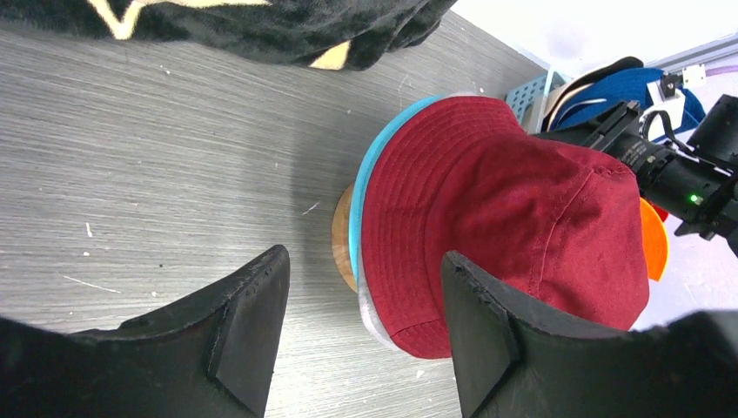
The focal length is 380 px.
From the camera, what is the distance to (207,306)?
0.086 meters

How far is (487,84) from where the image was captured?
59.3 centimetres

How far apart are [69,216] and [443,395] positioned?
0.439 metres

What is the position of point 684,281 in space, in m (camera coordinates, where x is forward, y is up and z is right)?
(0.687, -0.130, 0.583)

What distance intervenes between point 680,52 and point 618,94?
36.1cm

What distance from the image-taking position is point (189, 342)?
6.7cm

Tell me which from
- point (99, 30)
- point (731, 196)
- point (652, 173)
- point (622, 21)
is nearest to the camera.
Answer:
point (99, 30)

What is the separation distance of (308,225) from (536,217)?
0.758 feet

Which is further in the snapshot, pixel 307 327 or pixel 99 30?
pixel 307 327

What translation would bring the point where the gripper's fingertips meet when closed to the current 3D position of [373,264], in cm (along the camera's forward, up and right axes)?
(13.9, -2.3, 0.6)

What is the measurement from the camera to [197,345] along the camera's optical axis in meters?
0.070

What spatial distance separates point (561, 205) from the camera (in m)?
0.219

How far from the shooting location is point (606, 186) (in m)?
0.226

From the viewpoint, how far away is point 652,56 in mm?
720

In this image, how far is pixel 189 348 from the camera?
67 millimetres

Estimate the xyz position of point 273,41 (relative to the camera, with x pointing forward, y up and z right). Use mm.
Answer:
(331, 150, -84)

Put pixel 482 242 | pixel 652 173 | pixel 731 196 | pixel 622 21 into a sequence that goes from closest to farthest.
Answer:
pixel 482 242, pixel 731 196, pixel 652 173, pixel 622 21

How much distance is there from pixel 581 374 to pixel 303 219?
1.133ft

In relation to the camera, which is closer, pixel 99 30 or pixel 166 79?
pixel 99 30

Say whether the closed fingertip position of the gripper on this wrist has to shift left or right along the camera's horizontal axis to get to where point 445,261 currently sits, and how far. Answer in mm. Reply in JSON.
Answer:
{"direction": "right", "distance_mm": 30}

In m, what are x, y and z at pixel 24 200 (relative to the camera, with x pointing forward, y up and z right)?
(0.259, 0.007, -0.240)

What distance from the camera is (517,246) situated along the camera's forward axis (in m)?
0.222

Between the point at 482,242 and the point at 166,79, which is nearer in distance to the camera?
the point at 482,242

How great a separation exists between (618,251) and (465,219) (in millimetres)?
97

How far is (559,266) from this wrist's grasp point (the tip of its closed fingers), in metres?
0.131

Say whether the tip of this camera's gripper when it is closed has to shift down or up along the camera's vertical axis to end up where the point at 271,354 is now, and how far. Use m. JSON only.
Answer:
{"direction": "down", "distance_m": 0.029}

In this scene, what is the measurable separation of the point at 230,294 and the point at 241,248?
264 millimetres
